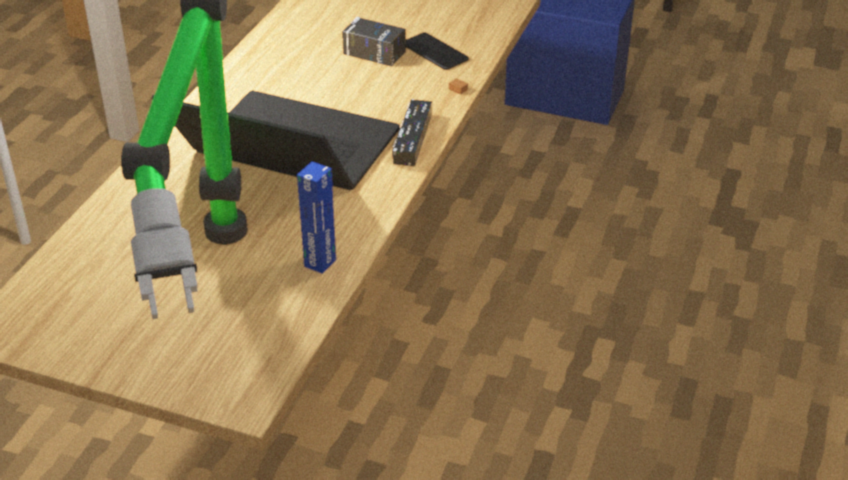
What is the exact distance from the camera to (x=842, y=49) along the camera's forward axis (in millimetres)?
4267

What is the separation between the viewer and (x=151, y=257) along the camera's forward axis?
6.302ft

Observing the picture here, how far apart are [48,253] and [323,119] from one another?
64.5cm

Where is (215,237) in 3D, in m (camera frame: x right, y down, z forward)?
(-0.385, -0.005, 2.280)

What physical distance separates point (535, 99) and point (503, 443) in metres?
1.420

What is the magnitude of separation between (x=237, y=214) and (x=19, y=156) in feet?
5.601

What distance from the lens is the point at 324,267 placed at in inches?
87.59

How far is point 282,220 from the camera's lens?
2351mm

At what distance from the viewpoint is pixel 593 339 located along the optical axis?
3.129 metres

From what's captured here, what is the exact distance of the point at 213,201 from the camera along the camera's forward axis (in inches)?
88.61

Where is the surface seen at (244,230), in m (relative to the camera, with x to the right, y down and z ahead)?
(-0.334, -0.018, 2.298)

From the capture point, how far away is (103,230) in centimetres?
232.6

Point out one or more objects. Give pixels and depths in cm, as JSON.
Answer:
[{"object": "box", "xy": [412, 133], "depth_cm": 252.0}]

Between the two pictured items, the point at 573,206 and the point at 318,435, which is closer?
the point at 318,435

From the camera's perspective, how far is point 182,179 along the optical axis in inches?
96.60

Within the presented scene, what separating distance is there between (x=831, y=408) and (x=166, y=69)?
70.90 inches

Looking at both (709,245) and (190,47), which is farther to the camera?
(709,245)

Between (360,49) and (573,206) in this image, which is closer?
(360,49)
